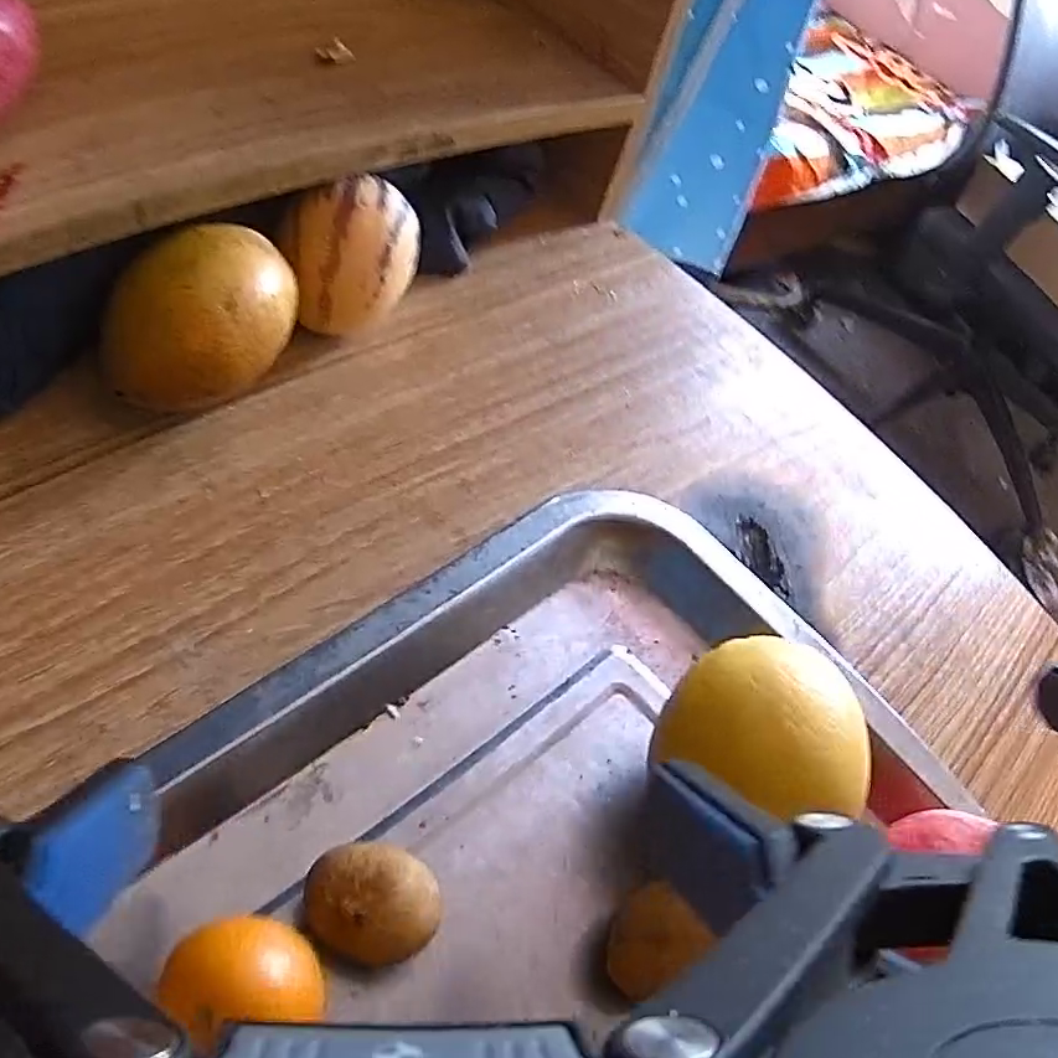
Does the small brown fruit at (367,897) need a smaller clear spot on the shelf than the yellow fruit at (202,315) before the robot sets it down? Yes
If one sentence says the yellow fruit at (202,315) is not left of centre and another says the yellow fruit at (202,315) is not right of centre, which sentence is wrong, the second or the first? The first
If the small brown fruit at (367,897) should be pushed toward the yellow fruit at (202,315), do the fingers go on its right or left side in the camera image? Right
Placing ten identical items end to end, which would make the longer row: ten of the yellow fruit at (202,315) or the small brown fruit at (367,897)? The yellow fruit
If the screen darkens row by row starting at the bottom, which of the small brown fruit at (367,897) or the yellow fruit at (202,315) goes dark first? The small brown fruit
